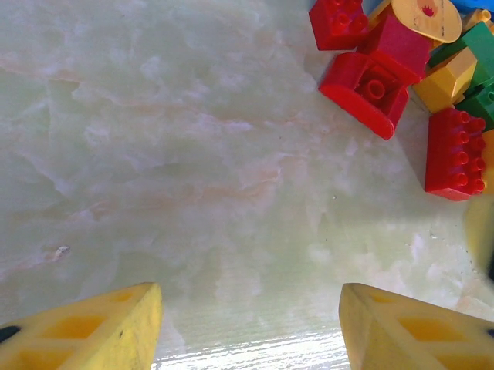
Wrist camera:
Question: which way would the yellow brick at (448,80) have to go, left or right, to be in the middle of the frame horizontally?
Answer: left

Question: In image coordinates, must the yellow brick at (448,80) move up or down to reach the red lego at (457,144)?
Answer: down

